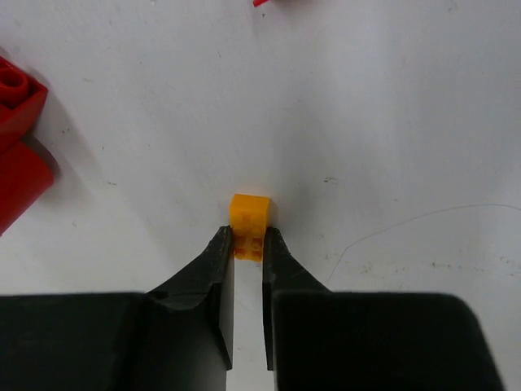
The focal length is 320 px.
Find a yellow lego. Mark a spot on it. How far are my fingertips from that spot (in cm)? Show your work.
Where the fingertips would meet: pixel (250, 234), depth ≈ 14.9 cm
Yellow lego: pixel (248, 209), depth ≈ 13.1 cm
Ahead = object depth - fingertip depth = 13.1 - 14.9 = -1.8 cm
Right of the fingertips ≈ 0.0 cm
Down from the fingertips ≈ -1.2 cm
Distance = sqrt(ahead^2 + right^2 + down^2) = sqrt((-1.8)^2 + 0.0^2 + (-1.2)^2) = 2.2 cm
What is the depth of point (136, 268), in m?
0.188
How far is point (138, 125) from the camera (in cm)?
12.5
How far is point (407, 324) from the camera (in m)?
0.032
